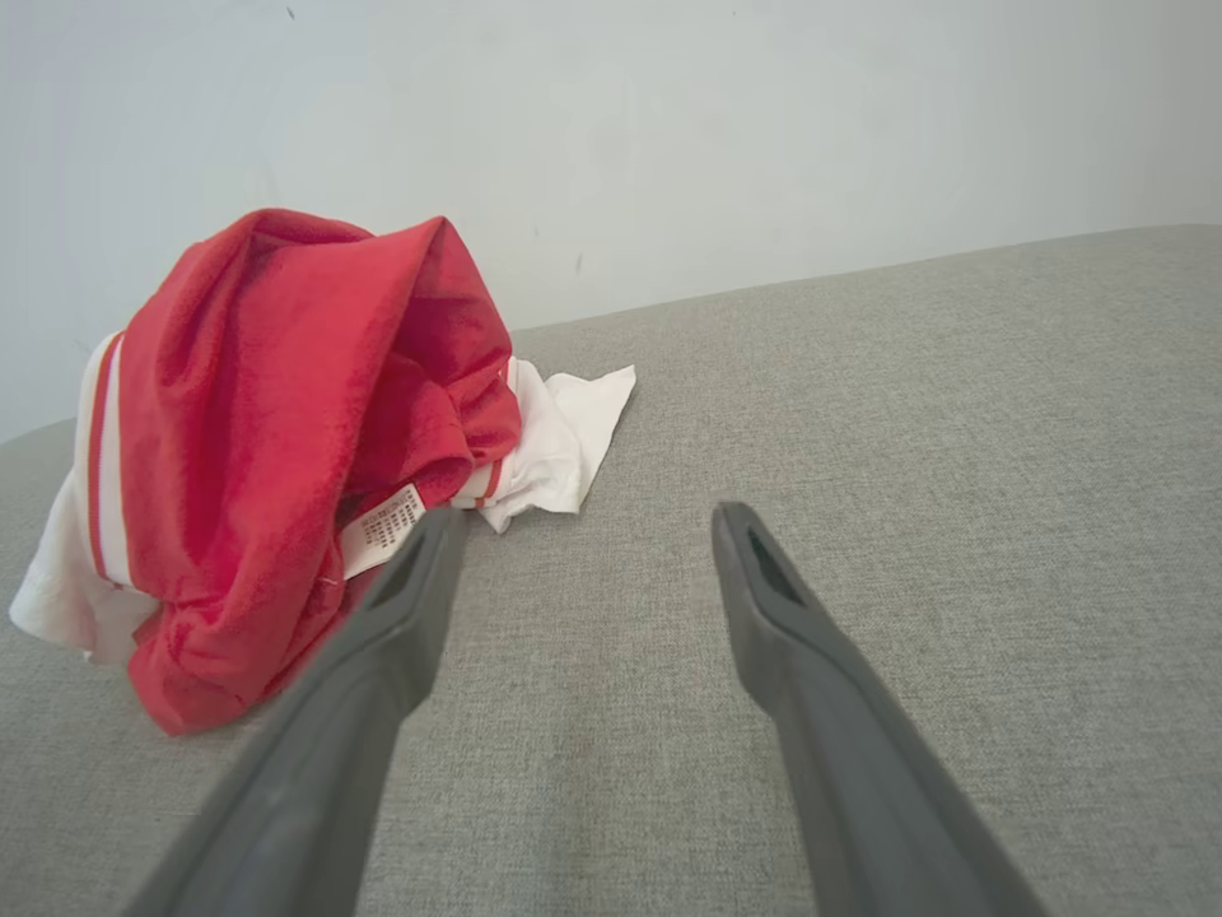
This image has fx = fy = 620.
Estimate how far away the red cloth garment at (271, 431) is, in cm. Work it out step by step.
True span ≈ 19.2 cm
Endpoints: (69, 643), (458, 236)
Span in pixels = √((458 - 69)² + (643 - 236)²) = 563 px
Depth = focal length · true span / span in pixels = 620 · 19.2 / 563 = 21.1 cm
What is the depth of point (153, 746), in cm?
20.5
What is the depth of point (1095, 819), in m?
0.136
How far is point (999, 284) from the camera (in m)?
0.340
